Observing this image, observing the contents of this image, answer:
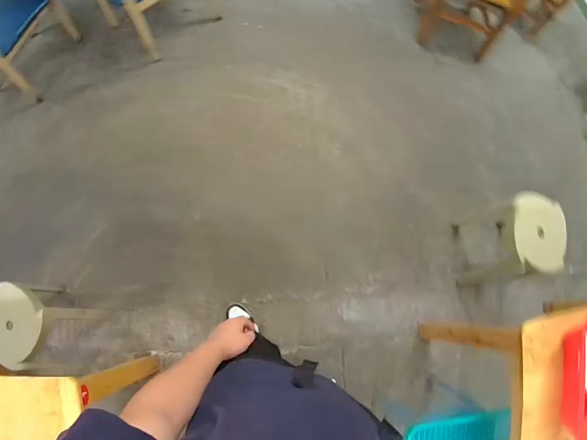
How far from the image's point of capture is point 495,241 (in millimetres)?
1596

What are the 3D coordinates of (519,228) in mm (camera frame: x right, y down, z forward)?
(745, 1, 1122)

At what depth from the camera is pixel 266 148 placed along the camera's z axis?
157.3cm

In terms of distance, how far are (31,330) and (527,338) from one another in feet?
4.418

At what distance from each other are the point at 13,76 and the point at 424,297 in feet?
7.002

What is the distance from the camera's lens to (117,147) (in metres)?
1.570

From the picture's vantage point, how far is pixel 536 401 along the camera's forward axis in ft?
2.275

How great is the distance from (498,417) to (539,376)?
14.00 inches

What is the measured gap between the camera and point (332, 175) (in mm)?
1571

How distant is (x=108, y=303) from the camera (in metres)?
1.404

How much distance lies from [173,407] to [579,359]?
81.2 cm

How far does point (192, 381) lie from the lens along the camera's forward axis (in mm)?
498

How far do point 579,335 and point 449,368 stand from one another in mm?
851

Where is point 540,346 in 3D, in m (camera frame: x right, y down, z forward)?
(0.574, 0.257, 0.722)

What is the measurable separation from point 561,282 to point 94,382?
75.78 inches

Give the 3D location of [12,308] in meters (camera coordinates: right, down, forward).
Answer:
(-0.855, 0.248, 0.938)

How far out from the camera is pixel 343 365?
4.678 feet

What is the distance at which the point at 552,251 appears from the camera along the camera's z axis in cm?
113.0
